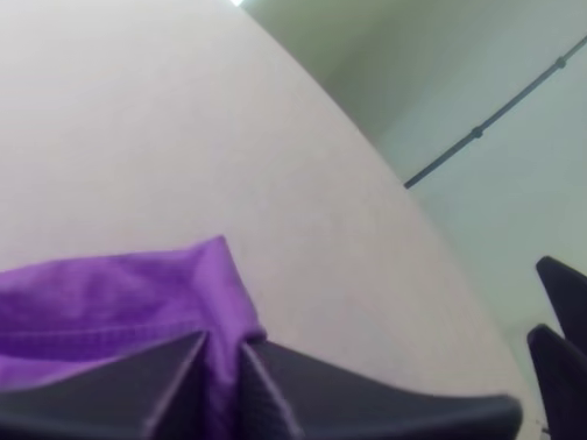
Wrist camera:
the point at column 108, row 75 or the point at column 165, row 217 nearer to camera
the point at column 165, row 217

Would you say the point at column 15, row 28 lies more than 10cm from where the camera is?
yes

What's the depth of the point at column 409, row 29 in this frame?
about 145.3cm

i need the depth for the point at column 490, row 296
about 151.5cm

